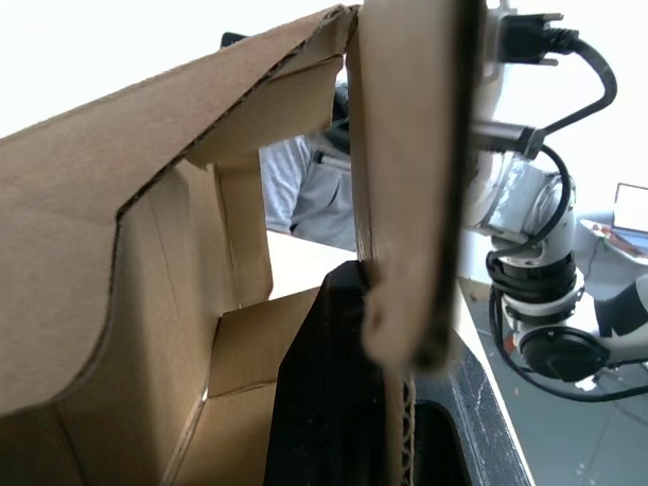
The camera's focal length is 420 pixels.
Depth to the spot at pixel (29,190), please.
(A) 0.059 metres (B) 0.028 metres (C) 0.084 metres (D) 0.041 metres
-> (A) 0.059 metres
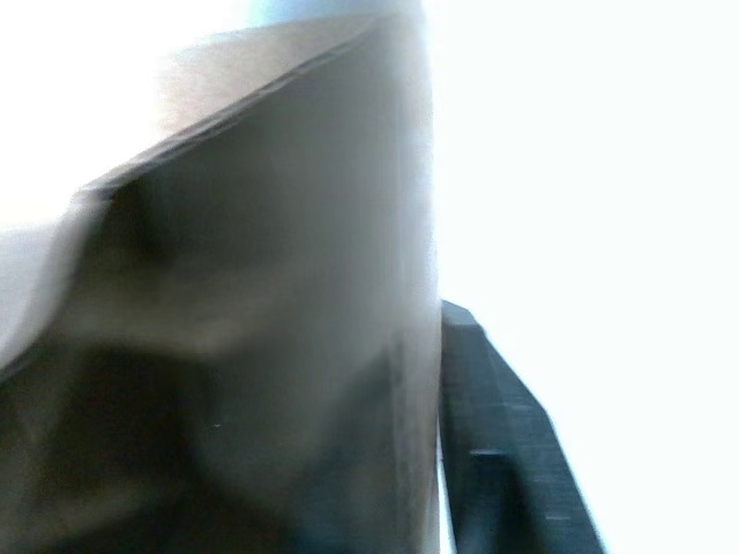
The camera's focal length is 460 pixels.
Depth to the spot at pixel (504,367), please.
(A) 0.021 metres (B) 0.012 metres (C) 0.038 metres (D) 0.067 metres
-> (D) 0.067 metres
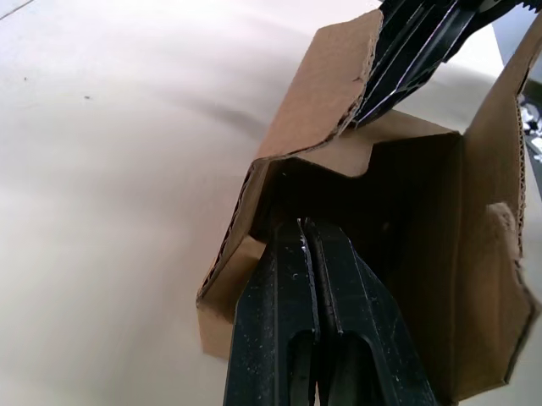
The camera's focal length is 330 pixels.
Depth to the spot at pixel (488,320), please.
(A) 0.024 metres (B) 0.039 metres (C) 0.061 metres (D) 0.015 metres
-> (C) 0.061 metres
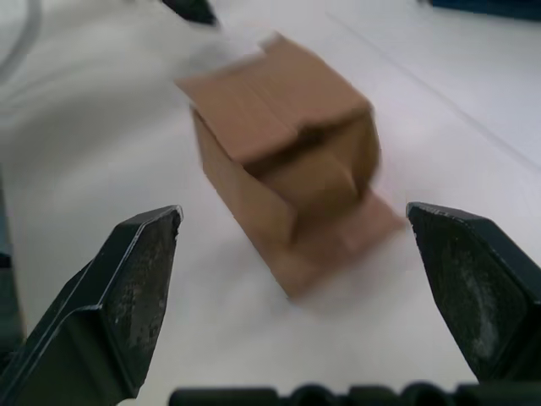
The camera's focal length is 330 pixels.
Depth to the spot at pixel (347,304), please.
(A) 0.186 metres (B) 0.130 metres
-> (A) 0.186 metres
